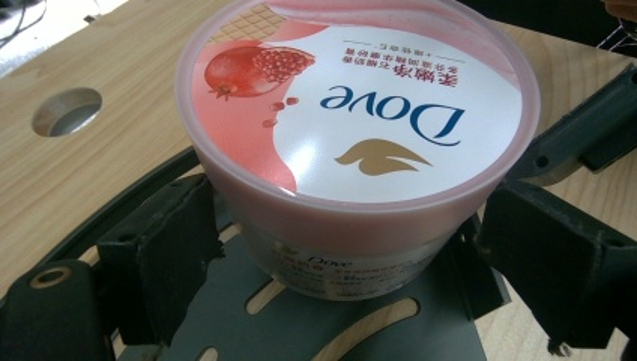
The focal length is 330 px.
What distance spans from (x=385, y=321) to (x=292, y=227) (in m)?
0.106

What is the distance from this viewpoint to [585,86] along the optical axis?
0.222 metres

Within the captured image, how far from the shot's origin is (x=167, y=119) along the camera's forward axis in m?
0.228

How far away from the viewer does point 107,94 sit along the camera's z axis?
246mm

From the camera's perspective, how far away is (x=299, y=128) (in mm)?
67

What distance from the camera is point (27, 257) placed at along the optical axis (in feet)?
0.583

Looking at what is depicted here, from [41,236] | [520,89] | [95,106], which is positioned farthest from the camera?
[95,106]

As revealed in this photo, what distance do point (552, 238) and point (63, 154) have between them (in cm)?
26.7

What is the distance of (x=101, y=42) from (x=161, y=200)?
28.4cm

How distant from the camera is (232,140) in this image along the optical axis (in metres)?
0.067

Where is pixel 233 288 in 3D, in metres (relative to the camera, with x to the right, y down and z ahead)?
(-0.042, 0.053, 0.161)

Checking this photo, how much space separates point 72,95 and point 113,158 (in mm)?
88

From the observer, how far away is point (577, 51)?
0.792ft

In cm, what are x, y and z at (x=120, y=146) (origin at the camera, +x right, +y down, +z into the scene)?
(-13.2, -2.3, 21.7)

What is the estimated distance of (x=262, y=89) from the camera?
7.4 cm

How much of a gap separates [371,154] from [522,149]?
32 mm

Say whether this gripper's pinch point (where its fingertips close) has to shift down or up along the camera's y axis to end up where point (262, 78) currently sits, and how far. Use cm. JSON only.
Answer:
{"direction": "up", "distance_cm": 3.1}

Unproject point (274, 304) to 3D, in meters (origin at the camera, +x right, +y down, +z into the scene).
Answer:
(-0.021, 0.059, 0.156)

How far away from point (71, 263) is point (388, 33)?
8.9cm

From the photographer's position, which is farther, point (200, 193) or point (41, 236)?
point (41, 236)

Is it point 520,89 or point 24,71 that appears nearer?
point 520,89

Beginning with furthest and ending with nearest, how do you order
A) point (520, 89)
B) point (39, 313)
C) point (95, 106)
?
point (95, 106) → point (520, 89) → point (39, 313)

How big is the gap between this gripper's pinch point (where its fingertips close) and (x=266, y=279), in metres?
0.073

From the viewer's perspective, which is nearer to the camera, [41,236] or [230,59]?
[230,59]

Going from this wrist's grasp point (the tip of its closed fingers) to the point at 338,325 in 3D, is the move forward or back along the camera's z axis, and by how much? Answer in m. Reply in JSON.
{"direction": "forward", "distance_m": 0.036}

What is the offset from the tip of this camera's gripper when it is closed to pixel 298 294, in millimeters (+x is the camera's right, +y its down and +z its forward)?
(-20, 47, 44)

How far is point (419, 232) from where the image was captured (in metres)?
0.066
